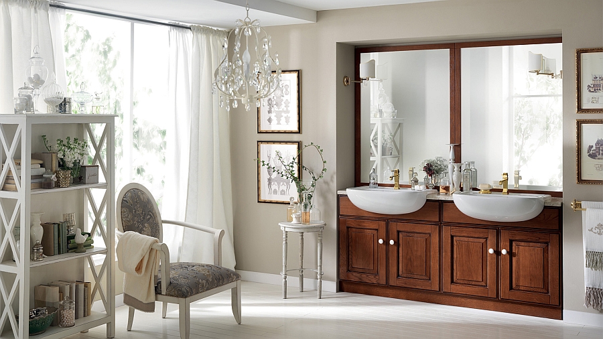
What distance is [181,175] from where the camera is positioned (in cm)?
546

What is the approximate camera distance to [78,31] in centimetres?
471

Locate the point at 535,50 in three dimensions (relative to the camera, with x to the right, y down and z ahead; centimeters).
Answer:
(191, -97, 494)

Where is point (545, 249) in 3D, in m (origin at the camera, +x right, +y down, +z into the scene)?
(1.86, 0.61, 4.64)

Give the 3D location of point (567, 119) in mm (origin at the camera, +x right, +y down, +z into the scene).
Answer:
(2001, -375, 4559)

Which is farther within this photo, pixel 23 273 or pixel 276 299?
pixel 276 299

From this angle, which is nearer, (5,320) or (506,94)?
(5,320)

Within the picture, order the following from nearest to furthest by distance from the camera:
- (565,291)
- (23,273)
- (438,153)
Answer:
1. (23,273)
2. (565,291)
3. (438,153)

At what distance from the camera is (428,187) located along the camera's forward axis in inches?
211

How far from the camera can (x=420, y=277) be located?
5.15 meters

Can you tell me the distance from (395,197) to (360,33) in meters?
1.49

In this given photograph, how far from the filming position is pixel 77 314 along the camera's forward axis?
4180mm

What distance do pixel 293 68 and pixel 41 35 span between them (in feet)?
7.49

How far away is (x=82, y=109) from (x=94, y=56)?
2.75 ft

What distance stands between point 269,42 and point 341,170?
7.78ft

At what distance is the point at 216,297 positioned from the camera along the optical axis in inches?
211

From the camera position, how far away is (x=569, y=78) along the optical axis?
4.54 meters

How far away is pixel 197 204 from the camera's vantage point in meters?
5.58

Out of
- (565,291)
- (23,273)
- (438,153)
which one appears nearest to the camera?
(23,273)

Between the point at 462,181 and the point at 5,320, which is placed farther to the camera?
the point at 462,181

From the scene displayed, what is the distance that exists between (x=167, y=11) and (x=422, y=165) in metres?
2.56

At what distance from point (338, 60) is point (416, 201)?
148 cm

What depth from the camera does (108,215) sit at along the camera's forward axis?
14.0 feet
